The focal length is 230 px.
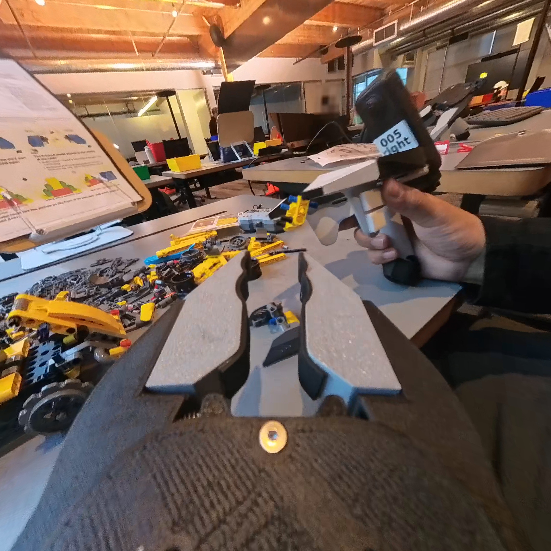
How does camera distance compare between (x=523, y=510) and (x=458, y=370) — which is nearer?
(x=523, y=510)

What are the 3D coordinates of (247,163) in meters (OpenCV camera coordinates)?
(-0.227, -0.919, 1.891)

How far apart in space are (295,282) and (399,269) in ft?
0.386

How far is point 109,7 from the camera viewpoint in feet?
13.464

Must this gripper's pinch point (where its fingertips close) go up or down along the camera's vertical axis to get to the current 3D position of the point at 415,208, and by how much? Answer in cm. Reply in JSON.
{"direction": "up", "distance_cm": 4.3}

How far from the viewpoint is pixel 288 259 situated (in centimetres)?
34.9

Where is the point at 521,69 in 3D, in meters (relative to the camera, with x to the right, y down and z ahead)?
(4.294, -3.607, 4.044)

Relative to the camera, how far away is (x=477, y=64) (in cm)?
463.7

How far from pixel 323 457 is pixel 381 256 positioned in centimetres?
22.9

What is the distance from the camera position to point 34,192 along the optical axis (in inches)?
17.74

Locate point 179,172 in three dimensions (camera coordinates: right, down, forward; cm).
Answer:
(-78.0, -84.3, 188.4)

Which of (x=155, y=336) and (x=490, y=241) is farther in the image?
(x=490, y=241)

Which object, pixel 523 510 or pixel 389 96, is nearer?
pixel 523 510

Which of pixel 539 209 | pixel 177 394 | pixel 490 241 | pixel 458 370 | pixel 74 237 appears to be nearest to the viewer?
pixel 177 394

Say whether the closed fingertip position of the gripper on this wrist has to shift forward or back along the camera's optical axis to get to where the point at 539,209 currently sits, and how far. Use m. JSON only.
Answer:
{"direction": "forward", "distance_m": 0.201}

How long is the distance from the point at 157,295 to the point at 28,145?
48.2cm

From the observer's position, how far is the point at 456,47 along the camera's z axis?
4.860m

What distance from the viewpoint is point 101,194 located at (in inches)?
21.02

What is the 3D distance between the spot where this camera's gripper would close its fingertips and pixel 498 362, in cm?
29.7

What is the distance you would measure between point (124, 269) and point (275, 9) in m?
6.153

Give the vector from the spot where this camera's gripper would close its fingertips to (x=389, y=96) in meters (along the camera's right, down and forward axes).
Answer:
(0.111, -0.159, 0.072)

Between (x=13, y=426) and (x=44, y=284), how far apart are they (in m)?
0.303

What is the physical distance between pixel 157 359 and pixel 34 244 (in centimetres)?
55.0

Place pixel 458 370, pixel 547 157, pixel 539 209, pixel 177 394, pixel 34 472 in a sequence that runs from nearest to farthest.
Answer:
1. pixel 177 394
2. pixel 34 472
3. pixel 458 370
4. pixel 547 157
5. pixel 539 209

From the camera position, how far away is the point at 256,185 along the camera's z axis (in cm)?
487.9

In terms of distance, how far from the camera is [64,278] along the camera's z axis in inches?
15.59

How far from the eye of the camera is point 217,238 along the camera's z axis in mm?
480
